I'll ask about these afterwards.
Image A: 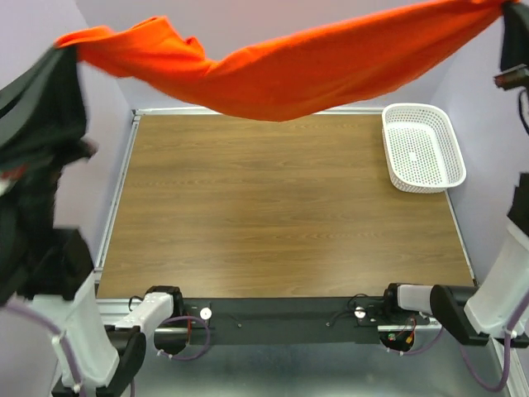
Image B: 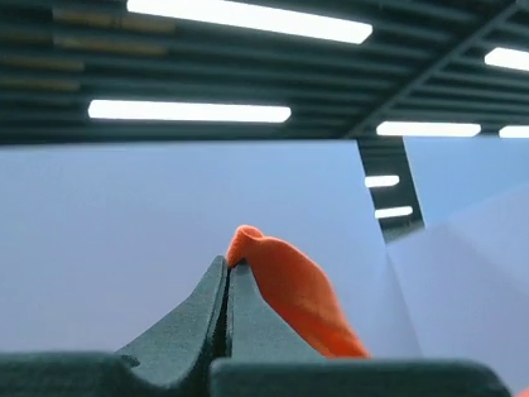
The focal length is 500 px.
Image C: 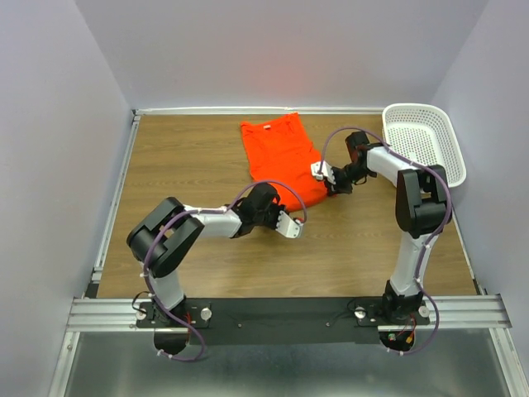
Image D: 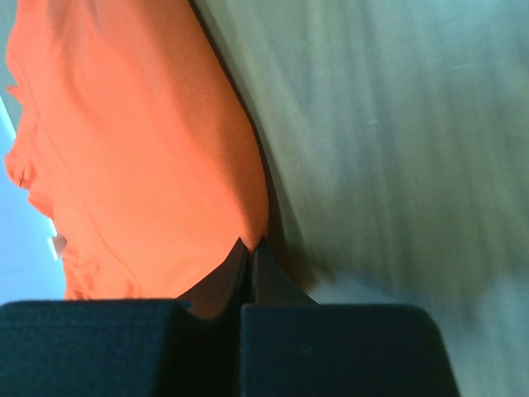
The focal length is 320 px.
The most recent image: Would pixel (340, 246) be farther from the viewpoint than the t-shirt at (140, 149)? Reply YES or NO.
NO
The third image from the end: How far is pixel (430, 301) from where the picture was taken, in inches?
Roughly 41.5 inches from the viewpoint.
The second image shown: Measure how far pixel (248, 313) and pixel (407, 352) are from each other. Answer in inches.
About 41.0 inches.
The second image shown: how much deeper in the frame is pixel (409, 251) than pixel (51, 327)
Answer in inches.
15.2 inches farther.
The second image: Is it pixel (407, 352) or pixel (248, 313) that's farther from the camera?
I'd go with pixel (407, 352).
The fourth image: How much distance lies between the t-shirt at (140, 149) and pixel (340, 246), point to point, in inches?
That's roughly 5.0 inches.
